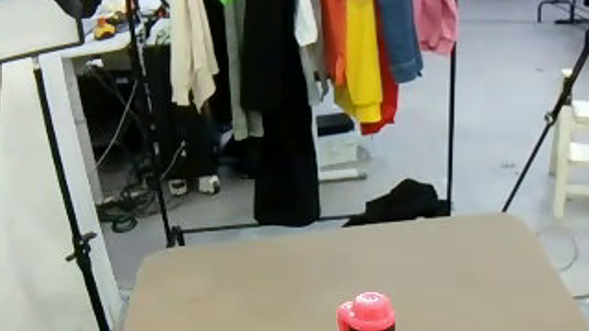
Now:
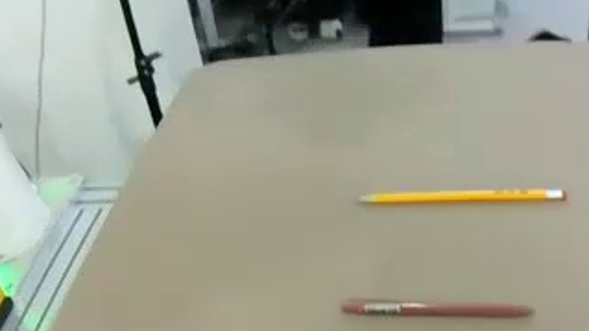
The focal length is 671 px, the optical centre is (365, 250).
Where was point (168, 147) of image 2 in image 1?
[142, 329]
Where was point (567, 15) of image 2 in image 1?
[426, 159]
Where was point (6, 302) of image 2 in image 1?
out of view
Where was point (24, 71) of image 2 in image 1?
out of view
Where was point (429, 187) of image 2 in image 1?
out of view
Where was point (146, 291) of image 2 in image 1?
out of view
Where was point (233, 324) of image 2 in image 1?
out of view
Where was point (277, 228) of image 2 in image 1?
out of view
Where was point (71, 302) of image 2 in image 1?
out of view
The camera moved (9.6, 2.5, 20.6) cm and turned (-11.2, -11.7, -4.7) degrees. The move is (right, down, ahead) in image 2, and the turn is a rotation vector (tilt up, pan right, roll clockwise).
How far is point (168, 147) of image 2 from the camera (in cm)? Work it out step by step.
Same point in image 1: (142, 329)
Lens distortion: too large to triangulate
Depth by eye ≈ 69.9 cm
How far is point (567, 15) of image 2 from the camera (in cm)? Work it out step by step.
Same point in image 1: (426, 159)
Lens distortion: too large to triangulate
Depth by eye ≈ 289.3 cm
